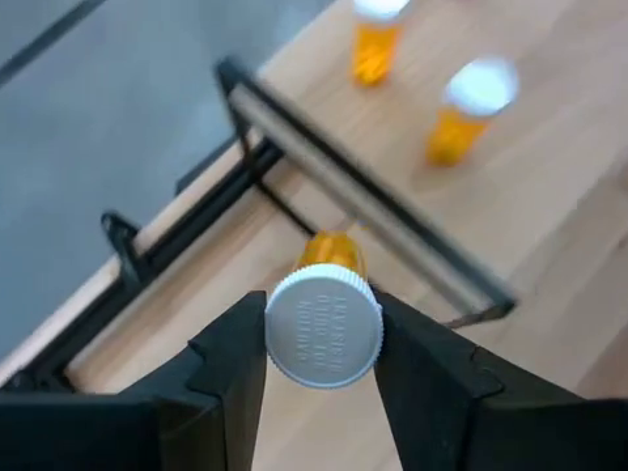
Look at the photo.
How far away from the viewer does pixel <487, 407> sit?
Around 0.06 metres.
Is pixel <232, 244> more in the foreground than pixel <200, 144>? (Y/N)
Y
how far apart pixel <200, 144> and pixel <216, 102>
Best guess: 0.15 metres.
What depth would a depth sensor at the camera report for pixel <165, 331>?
0.36 metres or so.
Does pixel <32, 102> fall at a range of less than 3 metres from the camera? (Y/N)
Y
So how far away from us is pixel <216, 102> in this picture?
Maybe 1.37 metres.
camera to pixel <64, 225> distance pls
The depth is 1.27 metres.
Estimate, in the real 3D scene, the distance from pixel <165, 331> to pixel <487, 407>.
Around 0.35 metres.
